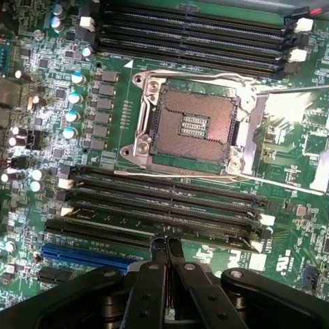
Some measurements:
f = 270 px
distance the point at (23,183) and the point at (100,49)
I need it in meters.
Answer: 0.121m
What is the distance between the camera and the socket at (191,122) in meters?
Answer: 0.205m
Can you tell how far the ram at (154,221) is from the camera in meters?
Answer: 0.204m
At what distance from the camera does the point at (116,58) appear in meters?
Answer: 0.202m
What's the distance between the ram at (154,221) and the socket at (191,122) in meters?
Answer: 0.079m
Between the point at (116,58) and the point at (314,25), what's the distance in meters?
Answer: 0.145m
